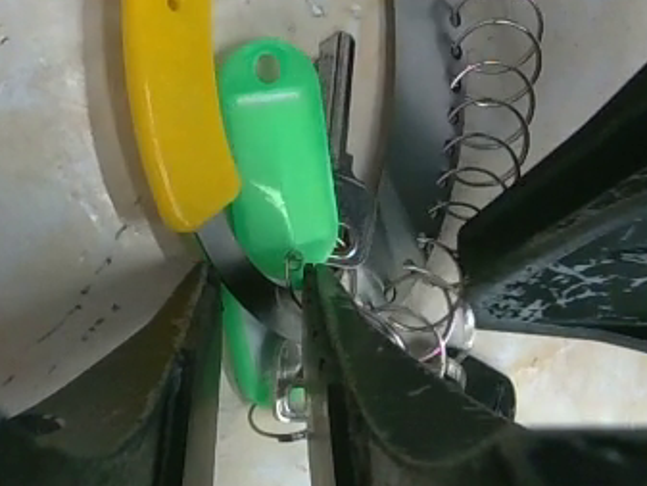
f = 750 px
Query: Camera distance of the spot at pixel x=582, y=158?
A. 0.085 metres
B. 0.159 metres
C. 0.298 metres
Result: B. 0.159 metres
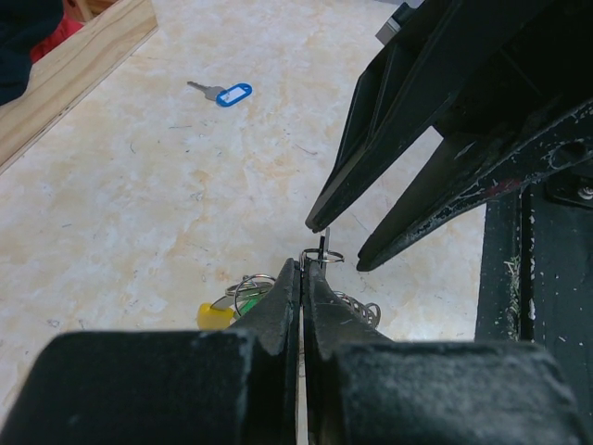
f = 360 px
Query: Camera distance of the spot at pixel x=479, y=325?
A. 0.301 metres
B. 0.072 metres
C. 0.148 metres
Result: A. 0.301 metres
